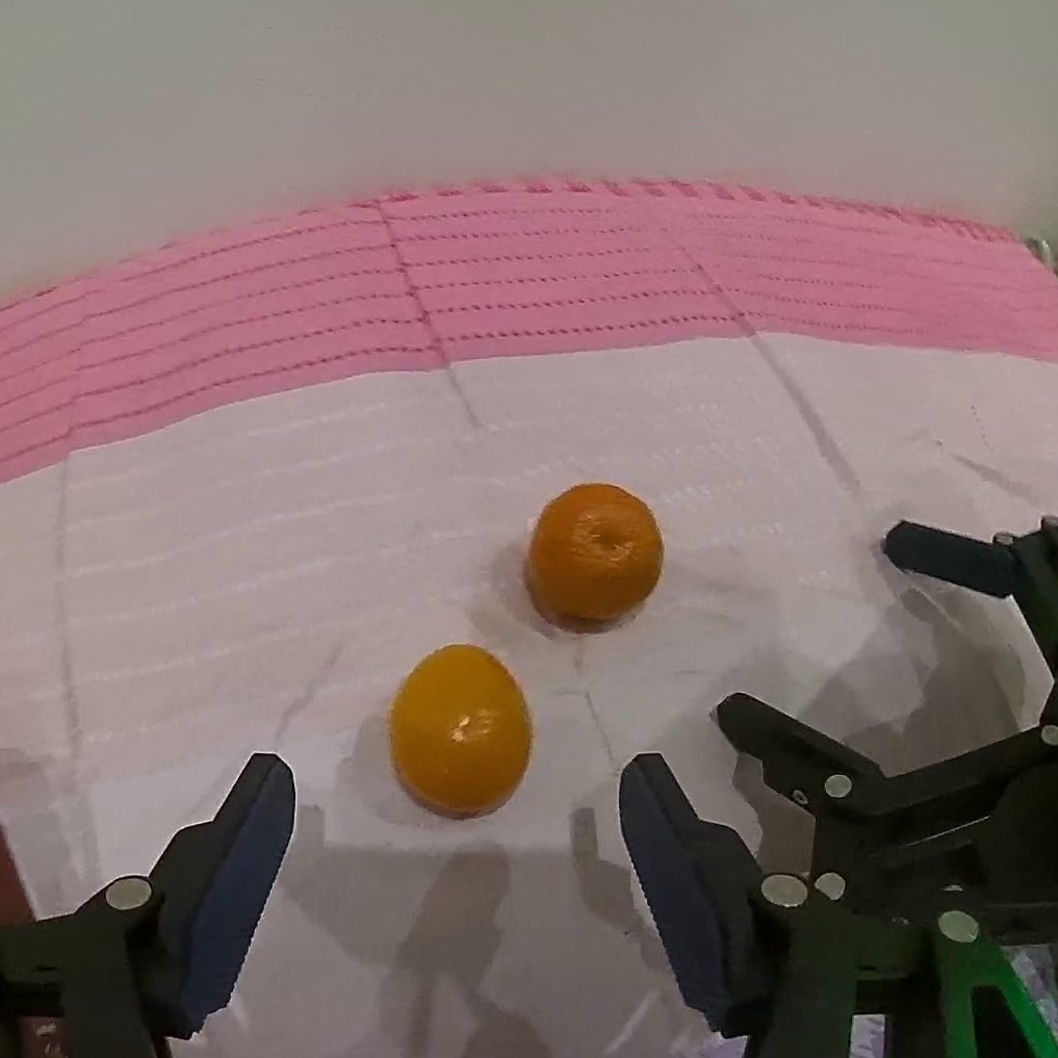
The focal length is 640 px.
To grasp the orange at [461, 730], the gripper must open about 33mm.
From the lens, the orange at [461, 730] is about 143mm away.
